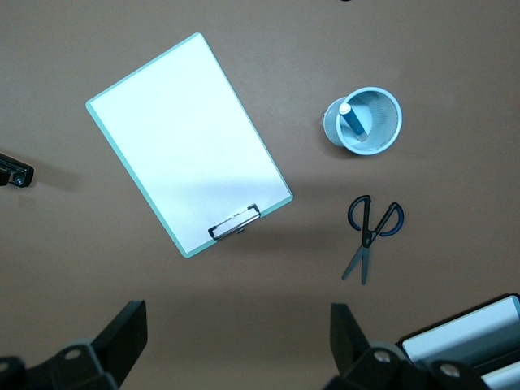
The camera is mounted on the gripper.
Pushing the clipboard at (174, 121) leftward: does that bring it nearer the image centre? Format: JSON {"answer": "no"}
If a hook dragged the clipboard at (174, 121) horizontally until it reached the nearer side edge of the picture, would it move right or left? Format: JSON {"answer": "left"}
